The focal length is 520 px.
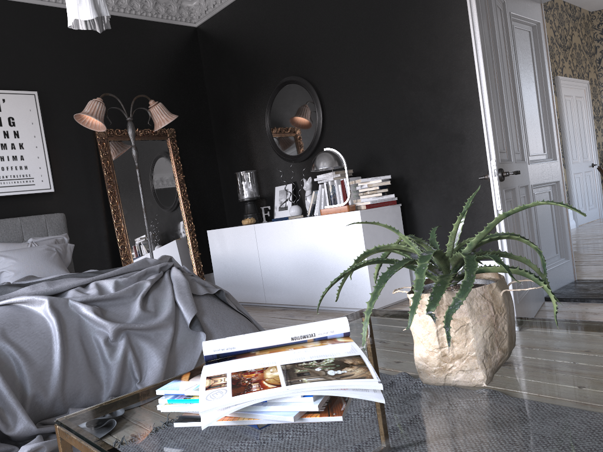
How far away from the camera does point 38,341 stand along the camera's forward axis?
2.79 meters

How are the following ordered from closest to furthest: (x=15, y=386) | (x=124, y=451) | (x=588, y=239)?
(x=124, y=451) < (x=15, y=386) < (x=588, y=239)

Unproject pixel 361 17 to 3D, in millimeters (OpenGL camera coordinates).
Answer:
(556, 2039, -4857)

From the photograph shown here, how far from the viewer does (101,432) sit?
3.50 feet

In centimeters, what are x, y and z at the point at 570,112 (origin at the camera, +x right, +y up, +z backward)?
(466, 214, -902)

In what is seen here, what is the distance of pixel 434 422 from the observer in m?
0.88

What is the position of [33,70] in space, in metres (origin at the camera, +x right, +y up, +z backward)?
(-2.80, 1.74, -5.46)

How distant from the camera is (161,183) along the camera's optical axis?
626cm

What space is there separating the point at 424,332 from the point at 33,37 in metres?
5.86

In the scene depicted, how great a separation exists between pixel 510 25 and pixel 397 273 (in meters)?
2.17

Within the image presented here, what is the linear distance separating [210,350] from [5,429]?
191cm

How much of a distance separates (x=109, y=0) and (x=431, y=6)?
149 inches

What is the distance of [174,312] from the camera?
10.7ft

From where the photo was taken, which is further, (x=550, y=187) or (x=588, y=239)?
(x=588, y=239)

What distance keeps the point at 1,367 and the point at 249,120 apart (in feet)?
14.1

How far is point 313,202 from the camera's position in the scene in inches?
203

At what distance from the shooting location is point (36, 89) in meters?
5.47

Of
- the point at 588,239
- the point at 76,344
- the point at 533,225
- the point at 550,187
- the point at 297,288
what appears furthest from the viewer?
the point at 588,239

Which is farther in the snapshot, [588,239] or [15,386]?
[588,239]

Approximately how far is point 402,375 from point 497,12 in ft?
10.3

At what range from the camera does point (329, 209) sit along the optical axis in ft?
15.2

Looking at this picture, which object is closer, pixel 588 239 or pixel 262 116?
pixel 262 116

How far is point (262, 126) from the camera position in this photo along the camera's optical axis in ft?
20.1
